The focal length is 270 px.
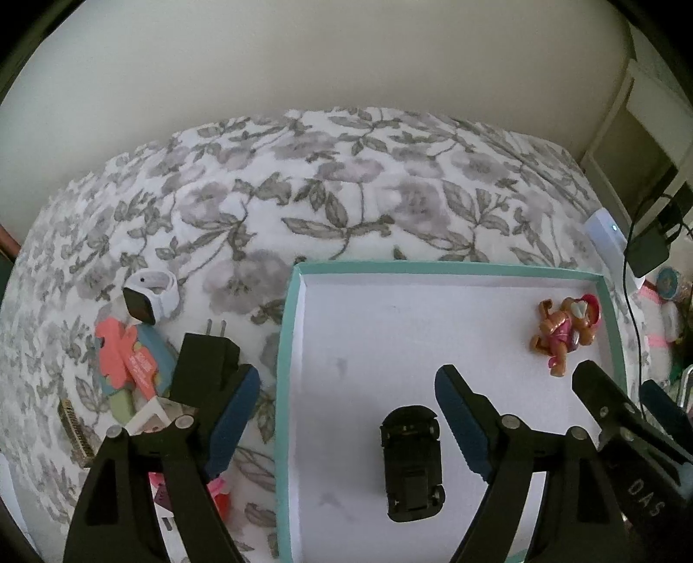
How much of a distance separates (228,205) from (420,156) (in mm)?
215

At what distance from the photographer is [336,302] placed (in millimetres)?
195

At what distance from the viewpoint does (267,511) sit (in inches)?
5.38

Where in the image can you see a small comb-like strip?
[76,426]

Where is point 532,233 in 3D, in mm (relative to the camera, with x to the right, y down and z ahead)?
(196, -68, 223)

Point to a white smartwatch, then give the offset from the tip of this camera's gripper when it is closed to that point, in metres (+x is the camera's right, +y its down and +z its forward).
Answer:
(150,296), offset (-0.148, -0.035, 0.033)

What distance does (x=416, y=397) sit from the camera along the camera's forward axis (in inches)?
6.56

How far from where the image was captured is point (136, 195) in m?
0.265

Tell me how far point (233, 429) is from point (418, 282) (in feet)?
0.525

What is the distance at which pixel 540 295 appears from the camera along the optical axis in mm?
193

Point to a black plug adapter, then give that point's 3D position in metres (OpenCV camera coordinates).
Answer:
[203,364], at (-0.093, 0.044, 0.154)

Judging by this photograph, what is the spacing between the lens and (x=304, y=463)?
15.0 cm

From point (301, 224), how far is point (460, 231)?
5.61 inches

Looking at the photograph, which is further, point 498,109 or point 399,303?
point 498,109

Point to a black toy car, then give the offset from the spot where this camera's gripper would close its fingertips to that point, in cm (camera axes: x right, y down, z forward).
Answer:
[411, 463], offset (3.7, 5.8, -0.6)

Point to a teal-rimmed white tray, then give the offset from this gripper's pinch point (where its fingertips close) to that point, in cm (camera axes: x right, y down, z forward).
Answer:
(289, 346), offset (-3.4, -0.4, 3.1)

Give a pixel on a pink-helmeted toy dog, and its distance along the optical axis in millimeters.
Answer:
(567, 329), 155 millimeters

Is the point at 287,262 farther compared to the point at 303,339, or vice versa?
the point at 287,262

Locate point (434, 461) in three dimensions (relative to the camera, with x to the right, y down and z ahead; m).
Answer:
(0.050, 0.093, 0.125)

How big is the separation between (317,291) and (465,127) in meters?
0.323

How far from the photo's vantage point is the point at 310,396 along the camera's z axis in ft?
0.554

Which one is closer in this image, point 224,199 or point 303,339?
point 303,339

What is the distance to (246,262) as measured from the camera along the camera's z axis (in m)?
0.212
